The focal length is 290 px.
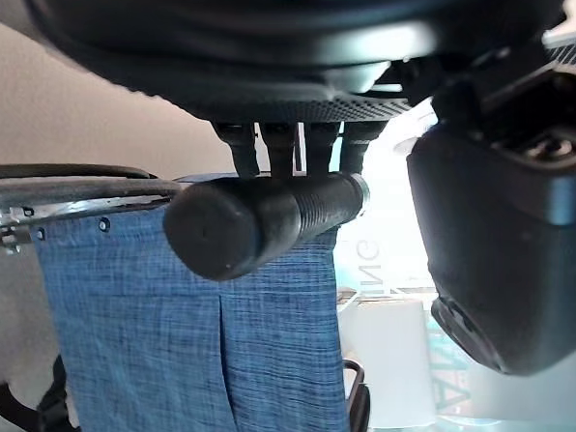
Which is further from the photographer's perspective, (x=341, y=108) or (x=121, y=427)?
(x=121, y=427)

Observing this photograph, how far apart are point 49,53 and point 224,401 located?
2.905 ft

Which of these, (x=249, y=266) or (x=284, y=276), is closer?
(x=249, y=266)

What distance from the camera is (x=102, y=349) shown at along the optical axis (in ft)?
1.037

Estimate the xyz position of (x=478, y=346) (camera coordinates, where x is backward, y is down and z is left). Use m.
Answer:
(-0.071, 0.034, -0.049)

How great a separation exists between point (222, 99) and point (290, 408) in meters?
0.242

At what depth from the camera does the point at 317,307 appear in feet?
0.705

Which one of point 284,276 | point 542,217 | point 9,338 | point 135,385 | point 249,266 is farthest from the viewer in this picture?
point 9,338

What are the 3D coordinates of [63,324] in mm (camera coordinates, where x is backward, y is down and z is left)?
(-339, 120, 248)

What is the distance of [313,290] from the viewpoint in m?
0.215

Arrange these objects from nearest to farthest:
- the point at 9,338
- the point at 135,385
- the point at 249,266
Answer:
the point at 249,266
the point at 135,385
the point at 9,338

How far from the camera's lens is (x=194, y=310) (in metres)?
0.263

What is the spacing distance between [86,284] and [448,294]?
0.357 meters

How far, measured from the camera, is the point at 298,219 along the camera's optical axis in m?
0.084

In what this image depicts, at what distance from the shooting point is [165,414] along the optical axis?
28.8cm

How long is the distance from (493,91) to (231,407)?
0.293 m

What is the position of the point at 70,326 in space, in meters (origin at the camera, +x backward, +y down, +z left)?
(-0.335, 0.121, 0.238)

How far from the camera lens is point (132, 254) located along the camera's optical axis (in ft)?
0.967

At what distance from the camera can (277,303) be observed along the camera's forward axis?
0.230m

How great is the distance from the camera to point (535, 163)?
0.154ft

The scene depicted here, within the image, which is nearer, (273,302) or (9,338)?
(273,302)

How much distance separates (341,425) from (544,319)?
0.207 metres

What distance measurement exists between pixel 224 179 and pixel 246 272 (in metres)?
0.023
